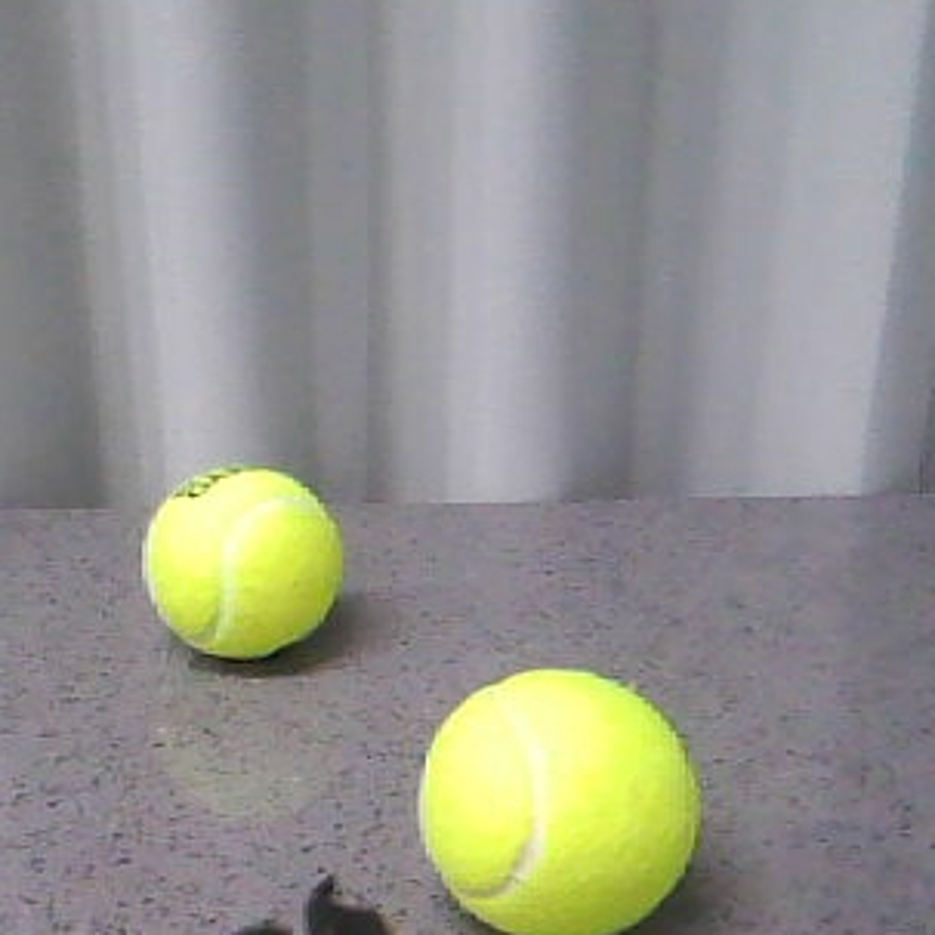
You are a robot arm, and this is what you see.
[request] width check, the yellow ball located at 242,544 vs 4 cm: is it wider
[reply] yes
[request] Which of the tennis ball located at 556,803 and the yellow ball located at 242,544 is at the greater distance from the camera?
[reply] yellow ball
